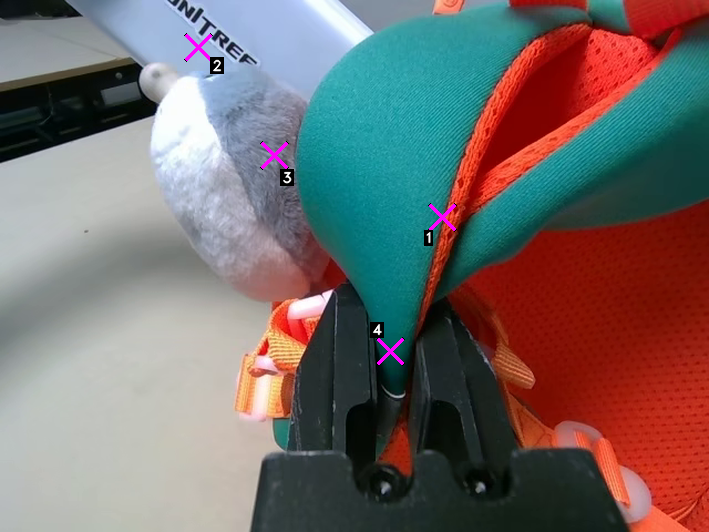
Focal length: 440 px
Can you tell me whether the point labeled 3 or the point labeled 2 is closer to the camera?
point labeled 3
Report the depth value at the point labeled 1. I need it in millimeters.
76
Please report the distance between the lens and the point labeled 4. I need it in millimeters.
92
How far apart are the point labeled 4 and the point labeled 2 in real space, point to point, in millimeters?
192
